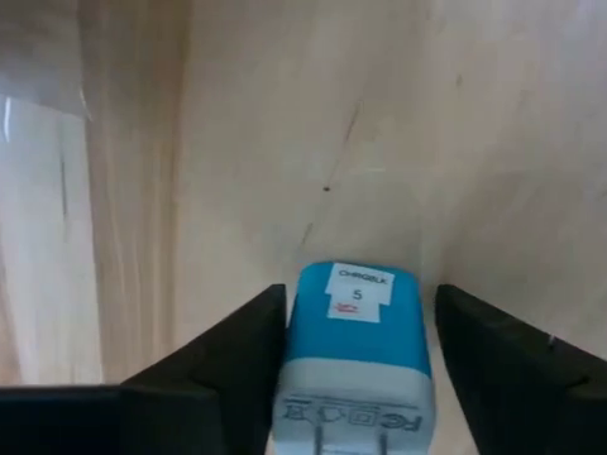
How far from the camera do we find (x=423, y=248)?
98 millimetres

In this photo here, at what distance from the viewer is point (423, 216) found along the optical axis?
93 mm

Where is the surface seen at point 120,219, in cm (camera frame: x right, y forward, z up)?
(-4.5, 10.4, 0.2)

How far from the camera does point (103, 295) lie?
12.0 centimetres

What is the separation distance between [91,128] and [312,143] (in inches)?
1.91

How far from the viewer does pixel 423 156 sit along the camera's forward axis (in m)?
0.085

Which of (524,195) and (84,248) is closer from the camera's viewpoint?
(524,195)

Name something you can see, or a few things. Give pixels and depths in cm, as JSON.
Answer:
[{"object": "blue charger", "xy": [357, 357], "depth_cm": 7.8}]

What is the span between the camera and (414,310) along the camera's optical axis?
0.091 metres

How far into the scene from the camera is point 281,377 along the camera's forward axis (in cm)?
7.8

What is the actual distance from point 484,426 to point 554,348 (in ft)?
0.076

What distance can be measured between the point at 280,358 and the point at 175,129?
5.5 centimetres

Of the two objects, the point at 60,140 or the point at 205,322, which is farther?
the point at 205,322

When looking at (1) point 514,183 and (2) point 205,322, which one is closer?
(1) point 514,183

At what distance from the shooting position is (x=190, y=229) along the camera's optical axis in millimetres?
103

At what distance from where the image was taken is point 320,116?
84 mm

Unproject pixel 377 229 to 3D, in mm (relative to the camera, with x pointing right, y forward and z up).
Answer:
(18, 97, 0)

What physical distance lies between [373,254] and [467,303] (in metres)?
0.025
